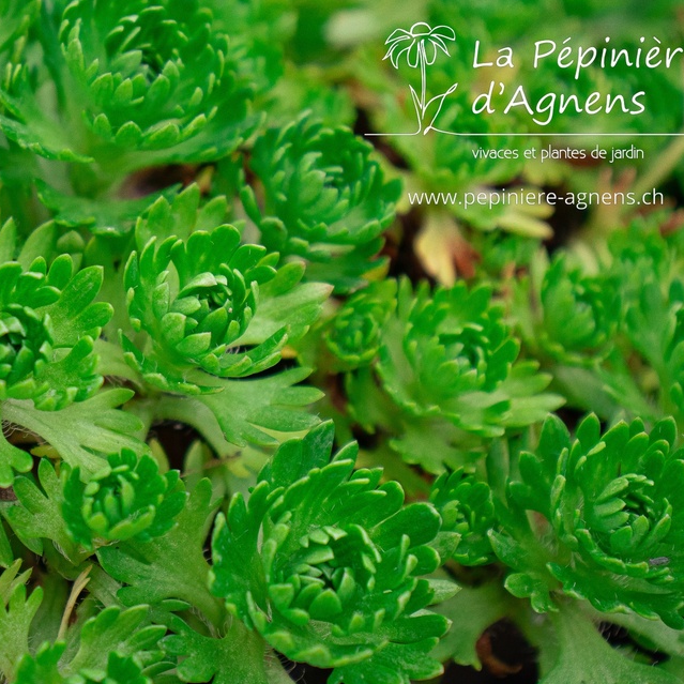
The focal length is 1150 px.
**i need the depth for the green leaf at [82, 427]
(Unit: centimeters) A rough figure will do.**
12 centimeters

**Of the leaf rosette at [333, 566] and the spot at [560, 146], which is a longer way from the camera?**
the spot at [560, 146]

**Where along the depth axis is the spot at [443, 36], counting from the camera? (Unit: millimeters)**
175 millimeters

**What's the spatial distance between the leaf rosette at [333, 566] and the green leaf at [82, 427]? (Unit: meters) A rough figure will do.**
0.03 meters

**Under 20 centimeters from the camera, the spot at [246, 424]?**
yes

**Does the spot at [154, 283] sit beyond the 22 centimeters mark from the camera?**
no

